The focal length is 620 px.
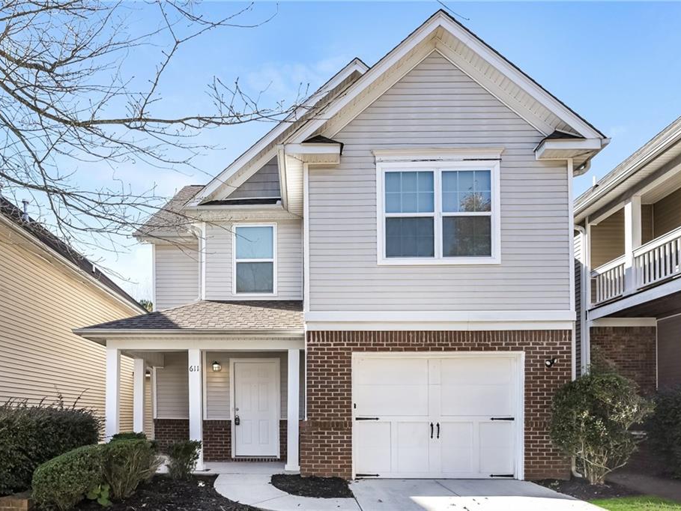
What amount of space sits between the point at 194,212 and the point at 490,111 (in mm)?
6650

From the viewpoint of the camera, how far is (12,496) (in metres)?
7.83

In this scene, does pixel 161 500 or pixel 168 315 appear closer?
pixel 161 500

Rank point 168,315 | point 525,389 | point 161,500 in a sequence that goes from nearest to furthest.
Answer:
1. point 161,500
2. point 525,389
3. point 168,315

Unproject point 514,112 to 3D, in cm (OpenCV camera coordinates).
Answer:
(292, -241, 1039)

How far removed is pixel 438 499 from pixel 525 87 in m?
6.53

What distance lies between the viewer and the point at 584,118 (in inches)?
397

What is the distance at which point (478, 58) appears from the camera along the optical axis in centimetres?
1023

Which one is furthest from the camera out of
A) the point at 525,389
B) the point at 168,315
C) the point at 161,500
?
the point at 168,315

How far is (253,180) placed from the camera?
13.8 metres

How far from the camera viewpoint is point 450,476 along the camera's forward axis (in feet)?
33.6

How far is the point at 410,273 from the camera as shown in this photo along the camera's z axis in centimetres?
1021

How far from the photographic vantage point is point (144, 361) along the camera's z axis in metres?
13.1

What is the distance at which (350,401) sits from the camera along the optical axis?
10.1 metres

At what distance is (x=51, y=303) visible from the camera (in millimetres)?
14874

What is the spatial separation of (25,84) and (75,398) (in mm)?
11576

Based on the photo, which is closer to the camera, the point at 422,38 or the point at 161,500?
the point at 161,500

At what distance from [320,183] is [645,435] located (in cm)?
678

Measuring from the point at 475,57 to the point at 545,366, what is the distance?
519 centimetres

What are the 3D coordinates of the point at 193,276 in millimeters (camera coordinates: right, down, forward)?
(-3414, 478, 14555)

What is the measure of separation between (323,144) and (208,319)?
4.11 metres

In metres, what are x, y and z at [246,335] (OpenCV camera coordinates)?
(-1.70, 1.43, 11.22)

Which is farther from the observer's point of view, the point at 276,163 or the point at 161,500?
the point at 276,163
